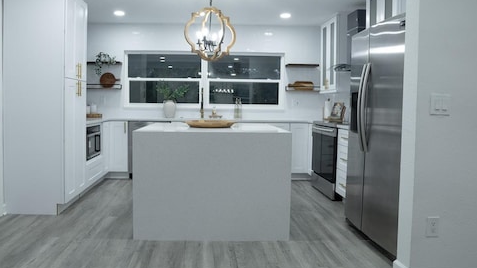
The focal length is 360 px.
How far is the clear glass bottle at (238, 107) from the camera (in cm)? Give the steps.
Endpoints: (239, 97), (237, 119)
Real size ≈ 37.8 cm
Size in pixels = √((239 − 237)² + (119 − 97)²) = 22 px
Distance = focal length × real size ÷ size in pixels = 360 × 37.8 ÷ 22 = 618.5 cm
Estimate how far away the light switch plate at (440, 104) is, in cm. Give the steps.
Endpoints: (440, 93), (440, 116)
Real size ≈ 14.6 cm
Size in pixels = 116 − 93 = 23 px
Distance = focal length × real size ÷ size in pixels = 360 × 14.6 ÷ 23 = 228.5 cm
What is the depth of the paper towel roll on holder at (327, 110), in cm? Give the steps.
Endpoints: (329, 98), (325, 120)
Real size ≈ 35.1 cm
Size in pixels = √((329 − 325)² + (120 − 98)²) = 22 px
Distance = focal length × real size ÷ size in pixels = 360 × 35.1 ÷ 22 = 574.4 cm
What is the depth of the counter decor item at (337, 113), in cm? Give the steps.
Endpoints: (339, 101), (334, 122)
Real size ≈ 32.7 cm
Size in pixels = √((339 − 334)² + (122 − 101)²) = 22 px
Distance = focal length × real size ÷ size in pixels = 360 × 32.7 ÷ 22 = 535.1 cm
